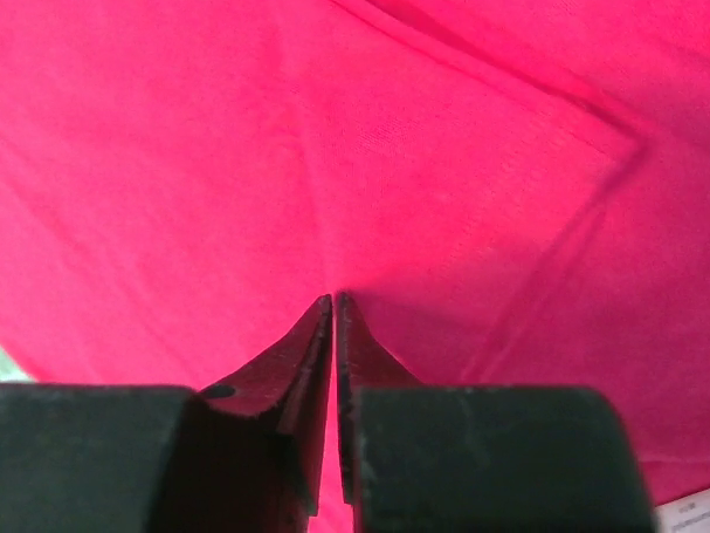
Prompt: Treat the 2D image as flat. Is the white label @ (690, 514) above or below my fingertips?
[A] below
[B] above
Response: [A]

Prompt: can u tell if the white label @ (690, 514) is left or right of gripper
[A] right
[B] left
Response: [A]

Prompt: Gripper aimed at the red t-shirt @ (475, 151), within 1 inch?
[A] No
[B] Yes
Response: [A]

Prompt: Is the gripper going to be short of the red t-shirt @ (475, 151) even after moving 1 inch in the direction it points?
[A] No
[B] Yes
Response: [A]

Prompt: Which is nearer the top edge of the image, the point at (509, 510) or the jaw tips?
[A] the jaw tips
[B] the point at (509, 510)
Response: [A]

